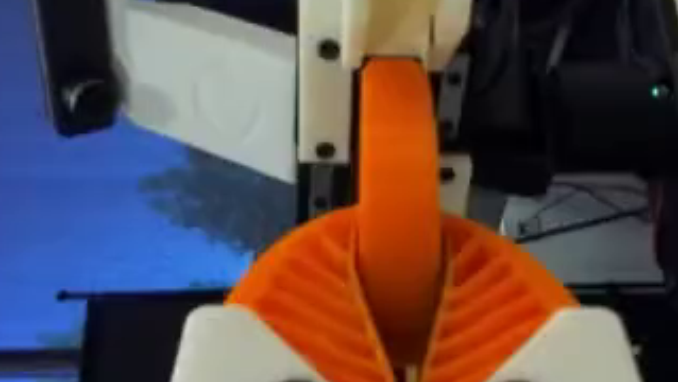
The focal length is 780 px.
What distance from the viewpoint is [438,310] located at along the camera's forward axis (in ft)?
0.55

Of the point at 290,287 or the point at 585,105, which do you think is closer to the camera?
the point at 290,287

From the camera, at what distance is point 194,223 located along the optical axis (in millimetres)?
2599

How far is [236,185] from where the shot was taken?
2617 mm

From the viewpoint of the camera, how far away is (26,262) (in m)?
2.62

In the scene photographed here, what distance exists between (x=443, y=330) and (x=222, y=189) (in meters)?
2.49

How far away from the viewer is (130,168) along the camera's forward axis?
268.0cm

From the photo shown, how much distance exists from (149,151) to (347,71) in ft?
8.25

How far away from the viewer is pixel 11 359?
2547 millimetres

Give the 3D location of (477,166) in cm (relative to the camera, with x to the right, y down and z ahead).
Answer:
(7.2, -1.3, 40.1)

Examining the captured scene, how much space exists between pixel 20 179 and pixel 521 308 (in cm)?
278.1

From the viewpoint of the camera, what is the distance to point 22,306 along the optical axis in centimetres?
257.9

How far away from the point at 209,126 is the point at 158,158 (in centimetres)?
242.3

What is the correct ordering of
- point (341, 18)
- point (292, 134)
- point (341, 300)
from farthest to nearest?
point (292, 134)
point (341, 18)
point (341, 300)

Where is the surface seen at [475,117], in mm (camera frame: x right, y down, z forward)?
(67, -36, 381)

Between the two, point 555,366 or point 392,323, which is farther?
point 392,323

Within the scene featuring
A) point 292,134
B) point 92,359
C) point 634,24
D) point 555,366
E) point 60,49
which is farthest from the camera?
point 92,359

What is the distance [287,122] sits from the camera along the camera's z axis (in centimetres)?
30.2

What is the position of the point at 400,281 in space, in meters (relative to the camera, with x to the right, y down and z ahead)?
(0.014, 0.020, 0.172)

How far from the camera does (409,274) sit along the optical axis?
17.2 cm

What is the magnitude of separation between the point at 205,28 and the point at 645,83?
0.24 m

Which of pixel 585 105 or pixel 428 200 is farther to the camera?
pixel 585 105

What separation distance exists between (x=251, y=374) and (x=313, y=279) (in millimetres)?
30
